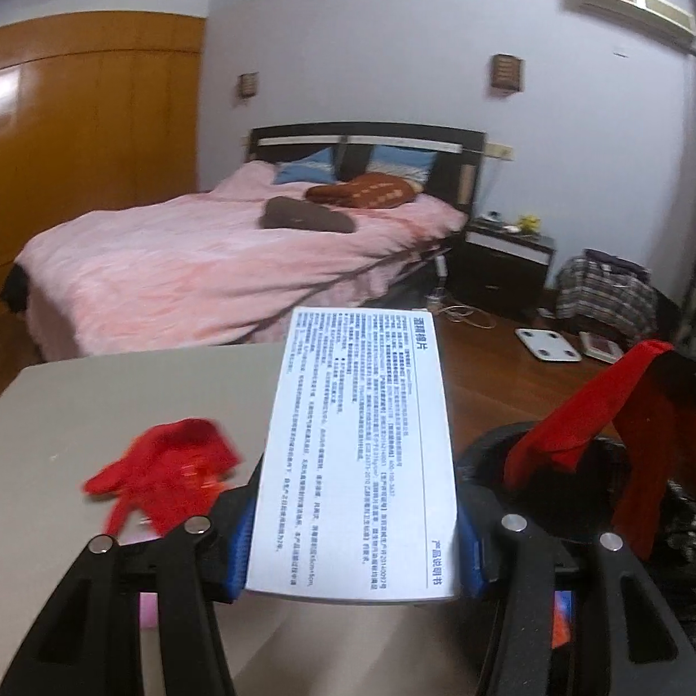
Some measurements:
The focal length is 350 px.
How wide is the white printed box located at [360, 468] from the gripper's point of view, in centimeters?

5.3 centimeters

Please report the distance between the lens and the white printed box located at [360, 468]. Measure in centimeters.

9.0 centimeters

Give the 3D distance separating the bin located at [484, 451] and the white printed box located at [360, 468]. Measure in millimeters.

265 millimeters

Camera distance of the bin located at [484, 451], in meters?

0.317 meters

